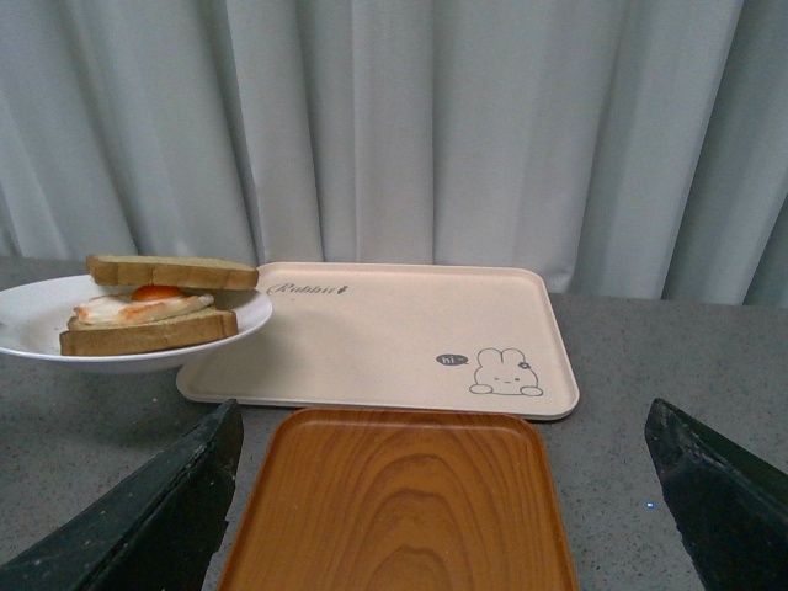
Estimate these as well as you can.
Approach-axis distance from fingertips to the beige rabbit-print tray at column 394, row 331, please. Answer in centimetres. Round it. The axial distance from the jaws to the beige rabbit-print tray at column 394, row 331 is 38 centimeters.
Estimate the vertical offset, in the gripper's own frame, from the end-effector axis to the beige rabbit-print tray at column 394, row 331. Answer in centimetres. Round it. For the arm to point straight at the beige rabbit-print tray at column 394, row 331, its up/down shift in the gripper's frame is 23 centimeters down.
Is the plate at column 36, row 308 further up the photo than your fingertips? Yes.
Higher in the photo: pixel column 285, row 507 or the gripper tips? The gripper tips are higher in the photo.
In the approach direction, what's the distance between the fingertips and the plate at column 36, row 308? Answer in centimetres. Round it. Along the tool axis, the plate at column 36, row 308 sits beyond the tool tip by 28 centimeters.
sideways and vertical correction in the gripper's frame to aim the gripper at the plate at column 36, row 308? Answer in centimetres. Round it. The in-plane displacement from the gripper axis to the plate at column 36, row 308 amounts to 32 centimeters to the left and 14 centimeters down.
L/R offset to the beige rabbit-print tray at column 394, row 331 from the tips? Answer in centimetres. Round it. Seen from the wrist camera, the beige rabbit-print tray at column 394, row 331 is offset from the fingertips by 1 centimeter to the left.
